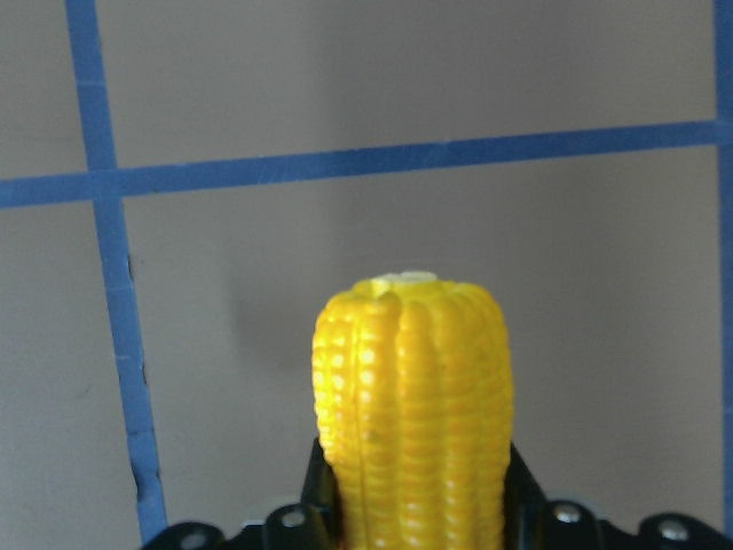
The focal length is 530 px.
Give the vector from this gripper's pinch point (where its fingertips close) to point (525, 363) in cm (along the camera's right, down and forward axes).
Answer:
(5.0, -2.3, 5.2)

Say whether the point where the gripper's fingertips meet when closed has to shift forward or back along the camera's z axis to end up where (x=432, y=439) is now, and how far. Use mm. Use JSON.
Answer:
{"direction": "back", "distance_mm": 42}

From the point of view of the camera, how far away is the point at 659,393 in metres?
0.221

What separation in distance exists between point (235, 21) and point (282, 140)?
0.044 meters

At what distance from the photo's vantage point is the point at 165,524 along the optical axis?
20.1cm

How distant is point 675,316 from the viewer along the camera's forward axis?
0.716 ft

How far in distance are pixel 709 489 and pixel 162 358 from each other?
235 millimetres

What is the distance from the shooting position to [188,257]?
192 millimetres

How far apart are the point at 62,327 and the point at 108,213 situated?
0.044 meters

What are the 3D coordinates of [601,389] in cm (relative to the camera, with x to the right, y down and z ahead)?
(9.5, 4.7, 21.7)

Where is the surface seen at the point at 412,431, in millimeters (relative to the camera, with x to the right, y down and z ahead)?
(9, 35, 118)

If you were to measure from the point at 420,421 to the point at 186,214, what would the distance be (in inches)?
4.70

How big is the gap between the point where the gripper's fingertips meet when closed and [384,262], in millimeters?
75

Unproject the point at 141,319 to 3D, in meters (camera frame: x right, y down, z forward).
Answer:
(-0.084, 0.016, 0.192)

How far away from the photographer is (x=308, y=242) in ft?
0.646

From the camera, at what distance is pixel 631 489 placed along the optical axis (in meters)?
0.224

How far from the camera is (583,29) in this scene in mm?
201

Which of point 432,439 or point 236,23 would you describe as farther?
point 236,23

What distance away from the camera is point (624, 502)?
22.4 centimetres

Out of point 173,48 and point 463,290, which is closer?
point 463,290

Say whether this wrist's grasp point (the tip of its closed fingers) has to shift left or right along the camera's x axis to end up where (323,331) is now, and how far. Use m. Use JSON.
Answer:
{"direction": "left", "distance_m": 0.024}

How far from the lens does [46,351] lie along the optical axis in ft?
0.622

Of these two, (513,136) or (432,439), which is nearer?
(432,439)

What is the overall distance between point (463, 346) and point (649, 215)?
0.447 ft

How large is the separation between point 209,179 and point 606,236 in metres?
0.155
